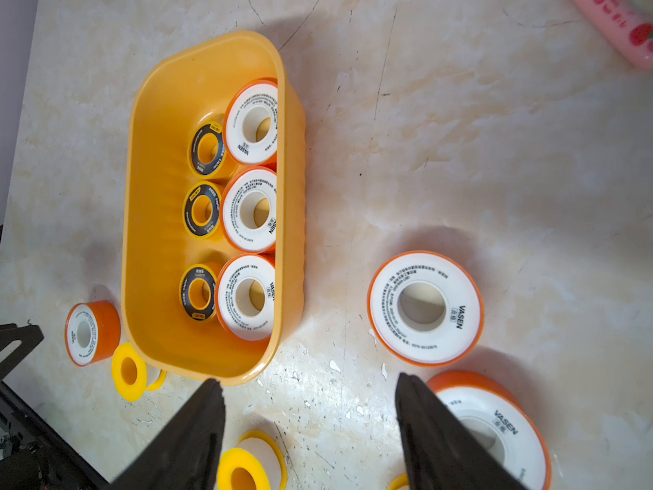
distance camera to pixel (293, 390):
24.8 centimeters
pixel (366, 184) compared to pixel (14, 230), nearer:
pixel (366, 184)
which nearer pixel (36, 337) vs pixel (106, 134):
pixel (36, 337)
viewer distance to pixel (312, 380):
24.2 centimeters
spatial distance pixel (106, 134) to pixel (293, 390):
39.7 centimeters
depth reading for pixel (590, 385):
17.9 centimeters
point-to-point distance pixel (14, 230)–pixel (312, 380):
57.8 centimeters
